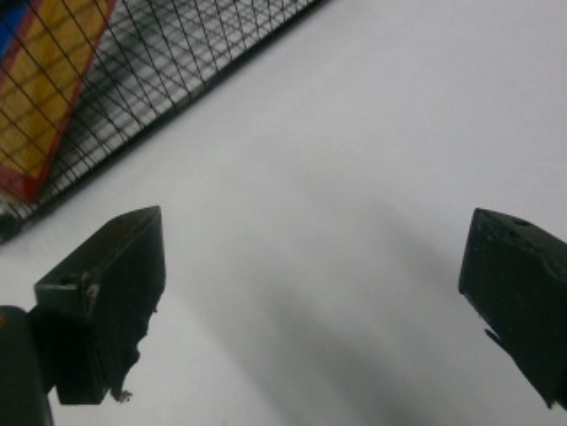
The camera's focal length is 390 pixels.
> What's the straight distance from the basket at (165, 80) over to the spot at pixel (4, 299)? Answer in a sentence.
The distance from the basket at (165, 80) to the spot at pixel (4, 299) is 0.169 meters.
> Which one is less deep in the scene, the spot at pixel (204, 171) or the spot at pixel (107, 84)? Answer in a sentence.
Of the spot at pixel (204, 171) and the spot at pixel (107, 84), the camera is closer to the spot at pixel (204, 171).
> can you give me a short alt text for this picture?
a dark gripper is held open over a plain white surface, with a black wire mesh basket at the top left.
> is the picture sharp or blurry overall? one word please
blurry
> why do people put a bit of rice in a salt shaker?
the rice soaks up moisture so the salt doesn't clump.
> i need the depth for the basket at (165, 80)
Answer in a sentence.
From where the picture was taken, the basket at (165, 80) is about 0.271 meters away.
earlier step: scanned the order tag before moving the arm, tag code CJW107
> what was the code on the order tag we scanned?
it was CJW107
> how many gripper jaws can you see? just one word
two
